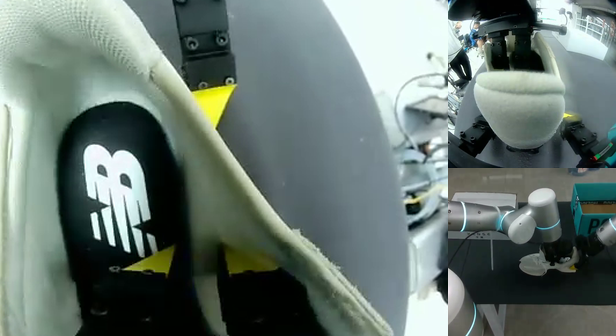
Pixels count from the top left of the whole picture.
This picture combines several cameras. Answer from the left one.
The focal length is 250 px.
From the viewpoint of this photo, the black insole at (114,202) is 4 inches away.
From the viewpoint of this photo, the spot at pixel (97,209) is 4 inches away.
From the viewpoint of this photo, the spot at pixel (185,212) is 5 inches away.
